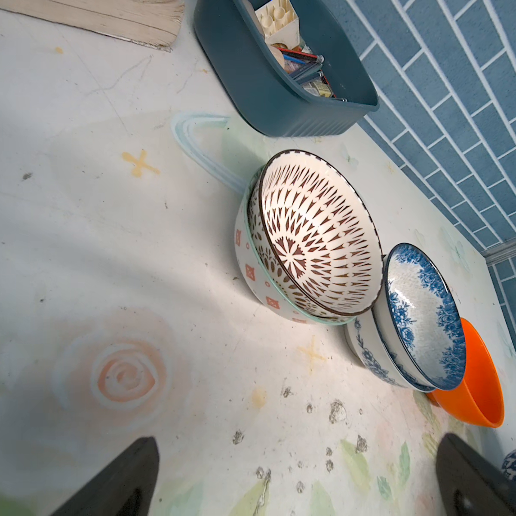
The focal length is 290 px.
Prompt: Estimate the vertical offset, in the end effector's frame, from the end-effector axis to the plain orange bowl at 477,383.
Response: Down: 16.6 centimetres

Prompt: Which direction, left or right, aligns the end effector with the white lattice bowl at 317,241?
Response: Right

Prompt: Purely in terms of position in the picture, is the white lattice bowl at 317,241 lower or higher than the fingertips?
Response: Higher

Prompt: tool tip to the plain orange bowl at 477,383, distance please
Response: 32.3 centimetres

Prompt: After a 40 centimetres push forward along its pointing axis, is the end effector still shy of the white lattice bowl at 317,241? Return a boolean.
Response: False

